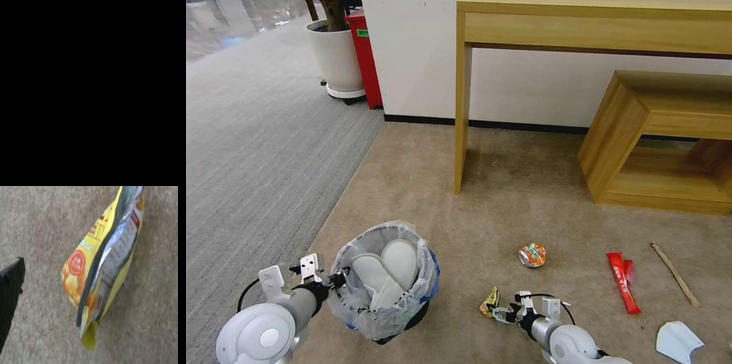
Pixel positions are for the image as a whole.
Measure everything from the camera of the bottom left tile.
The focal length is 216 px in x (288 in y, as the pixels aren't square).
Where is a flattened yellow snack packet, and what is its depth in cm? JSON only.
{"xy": [103, 274], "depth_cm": 14.9}
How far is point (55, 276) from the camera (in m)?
0.215
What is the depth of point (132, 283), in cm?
18.2
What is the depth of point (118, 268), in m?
0.165
